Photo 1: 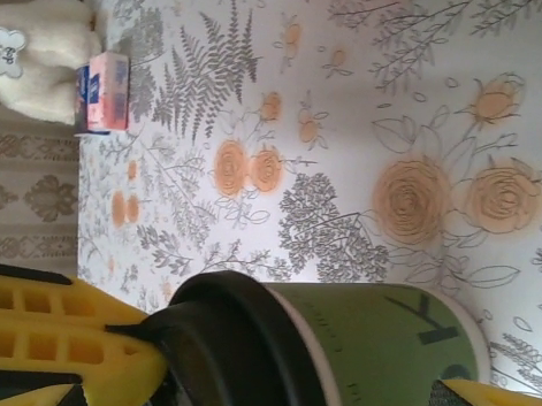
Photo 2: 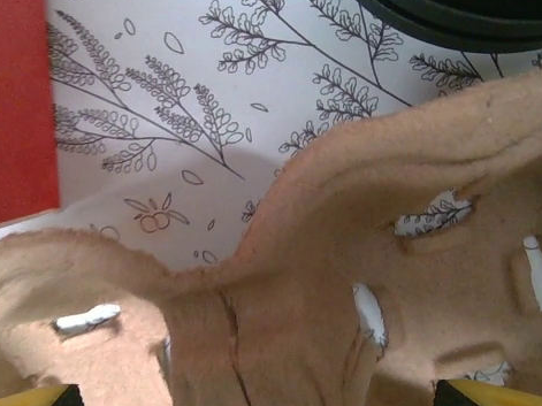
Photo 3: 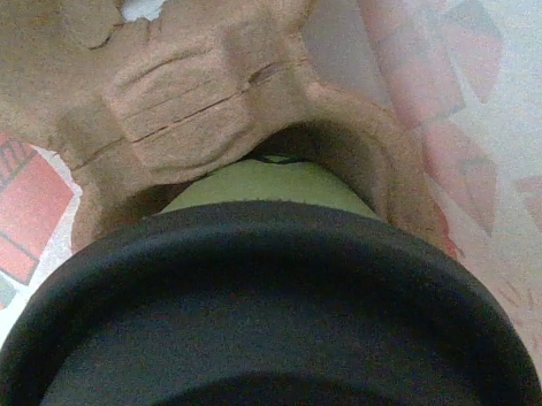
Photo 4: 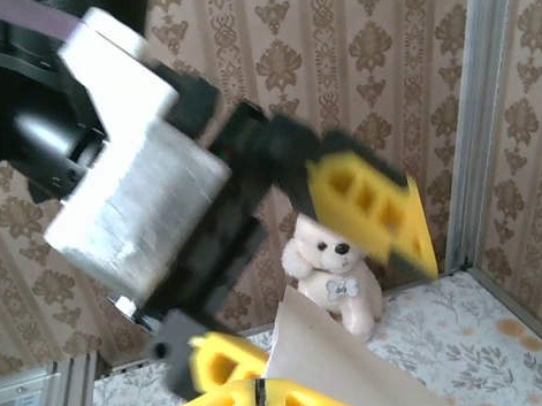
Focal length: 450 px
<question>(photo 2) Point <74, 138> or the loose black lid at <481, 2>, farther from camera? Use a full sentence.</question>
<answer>When point <74, 138> and the loose black lid at <481, 2> are compared by camera distance, the farther is point <74, 138>.</answer>
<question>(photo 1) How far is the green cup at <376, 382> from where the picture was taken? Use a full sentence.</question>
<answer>The green cup at <376, 382> appears at a camera distance of 12.1 cm.</answer>
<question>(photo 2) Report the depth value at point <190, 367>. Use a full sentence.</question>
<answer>The estimated depth of point <190, 367> from the camera is 9.1 cm.</answer>
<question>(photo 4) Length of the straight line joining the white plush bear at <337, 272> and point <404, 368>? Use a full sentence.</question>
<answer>From the white plush bear at <337, 272> to point <404, 368> it is 17.8 cm.</answer>
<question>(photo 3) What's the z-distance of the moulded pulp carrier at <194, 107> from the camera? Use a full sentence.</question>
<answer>The distance from the camera to the moulded pulp carrier at <194, 107> is 11.9 cm.</answer>
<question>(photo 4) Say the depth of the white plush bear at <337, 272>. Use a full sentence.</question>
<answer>The z-distance from the camera to the white plush bear at <337, 272> is 70.2 cm.</answer>
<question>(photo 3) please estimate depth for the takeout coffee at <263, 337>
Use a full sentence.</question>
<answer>The picture puts the takeout coffee at <263, 337> at a depth of 5.1 cm.</answer>
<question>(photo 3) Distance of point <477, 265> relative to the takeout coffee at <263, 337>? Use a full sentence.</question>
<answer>The takeout coffee at <263, 337> and point <477, 265> sit about 15.7 cm from each other.</answer>
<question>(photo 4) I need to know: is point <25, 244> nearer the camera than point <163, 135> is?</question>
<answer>No.</answer>
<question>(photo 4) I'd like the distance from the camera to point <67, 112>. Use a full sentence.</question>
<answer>Point <67, 112> appears at a camera distance of 19.6 cm.</answer>
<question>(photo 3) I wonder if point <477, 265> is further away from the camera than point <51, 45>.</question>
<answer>Yes.</answer>
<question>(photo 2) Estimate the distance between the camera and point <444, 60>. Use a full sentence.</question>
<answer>Point <444, 60> lies at roughly 12.1 cm from the camera.</answer>
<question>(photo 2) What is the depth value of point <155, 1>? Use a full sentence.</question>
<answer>From where the picture was taken, point <155, 1> is about 12.5 cm away.</answer>
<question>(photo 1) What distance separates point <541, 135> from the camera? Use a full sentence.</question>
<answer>From the lens, point <541, 135> is about 16.9 cm away.</answer>
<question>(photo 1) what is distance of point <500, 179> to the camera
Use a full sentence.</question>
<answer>Point <500, 179> lies at roughly 18.0 cm from the camera.</answer>
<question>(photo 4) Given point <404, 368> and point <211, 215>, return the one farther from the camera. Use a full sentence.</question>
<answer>Checking point <404, 368> against point <211, 215>, the farther from the camera turns out to be point <404, 368>.</answer>
